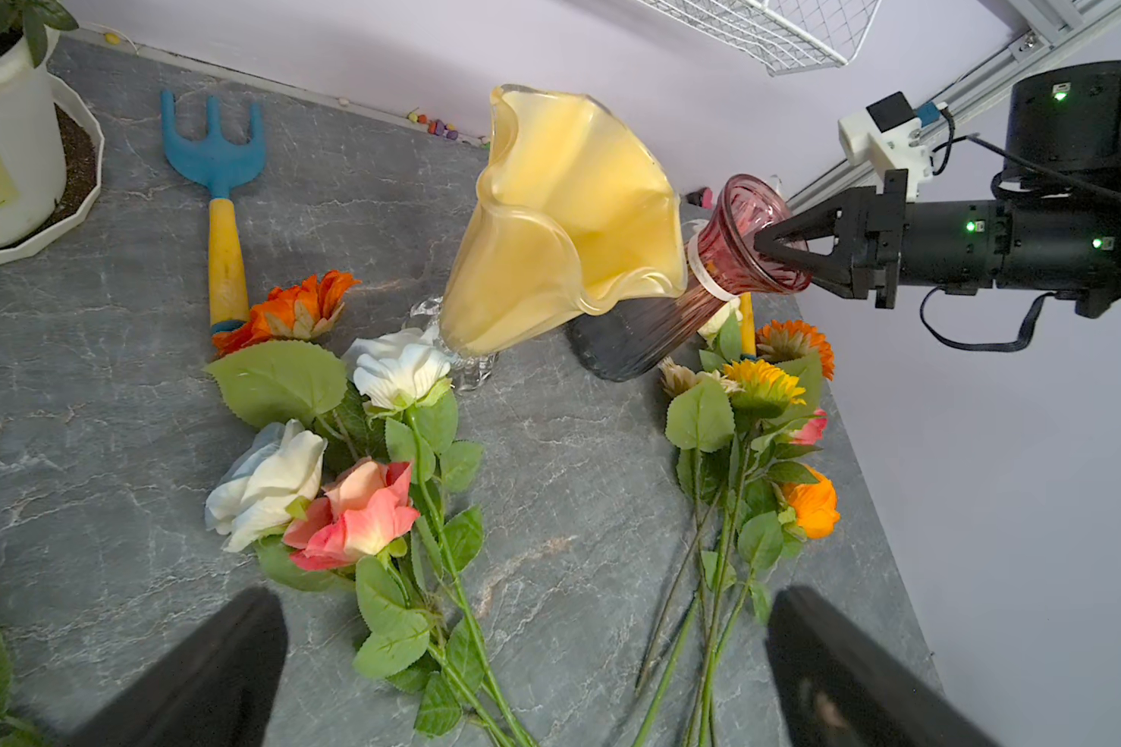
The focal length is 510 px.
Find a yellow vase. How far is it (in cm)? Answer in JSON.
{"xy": [579, 174], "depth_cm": 34.7}
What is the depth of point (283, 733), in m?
0.309
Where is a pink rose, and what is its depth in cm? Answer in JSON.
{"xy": [362, 515], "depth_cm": 31.9}
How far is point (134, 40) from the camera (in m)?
0.455
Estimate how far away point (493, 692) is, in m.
0.365
